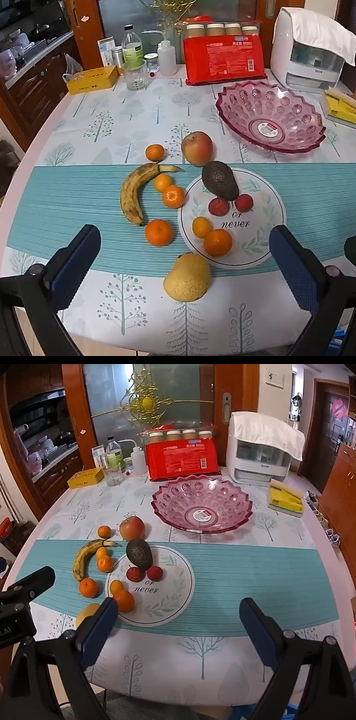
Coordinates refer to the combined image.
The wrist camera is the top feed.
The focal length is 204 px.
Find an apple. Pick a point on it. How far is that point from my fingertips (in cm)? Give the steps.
Where the fingertips would meet: pixel (182, 222), depth: about 13.1 cm
Apple: pixel (197, 147), depth: about 38.9 cm
Ahead = object depth - fingertip depth = 38.9 - 13.1 = 25.8 cm
Right of the fingertips: about 2.9 cm
Down from the fingertips: about -7.7 cm
Distance = sqrt(ahead^2 + right^2 + down^2) = sqrt(25.8^2 + 2.9^2 + (-7.7)^2) = 27.1 cm
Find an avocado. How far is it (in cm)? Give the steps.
Position in the image: (220, 180)
Opposite edges: (211, 161), (226, 200)
Span in pixels = sqrt((226 - 211)^2 + (200 - 161)^2) = 42 px
True span: about 7.6 cm
Depth = focal length * true span / span in pixels = 204 * 7.6 / 42 = 36.9 cm
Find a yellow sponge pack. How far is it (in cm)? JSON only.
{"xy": [342, 107], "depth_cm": 47.4}
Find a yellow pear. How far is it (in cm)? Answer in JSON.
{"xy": [187, 277], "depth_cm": 23.4}
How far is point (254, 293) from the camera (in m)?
0.266
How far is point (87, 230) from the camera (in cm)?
9.5
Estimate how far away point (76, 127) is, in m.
0.531
